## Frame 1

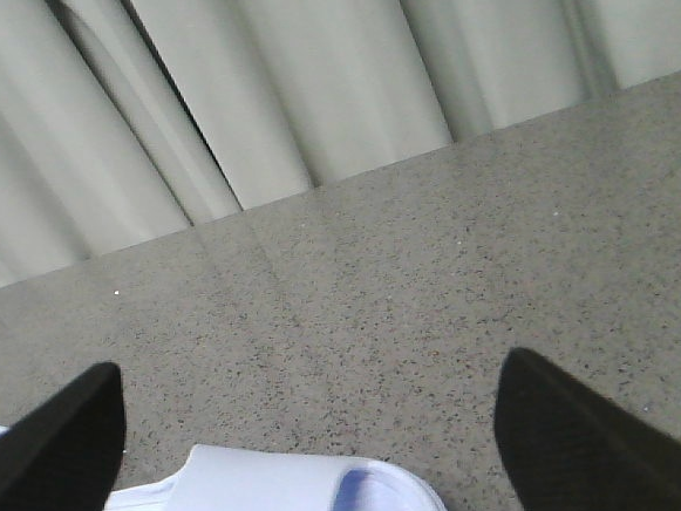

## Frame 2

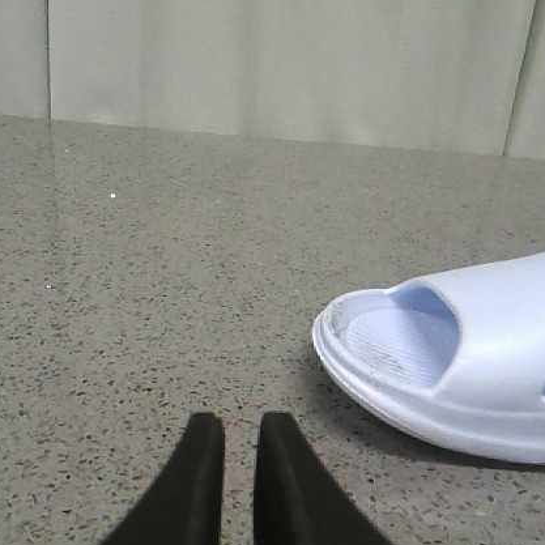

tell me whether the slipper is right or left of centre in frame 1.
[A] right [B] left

B

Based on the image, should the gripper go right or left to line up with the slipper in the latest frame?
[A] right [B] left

A

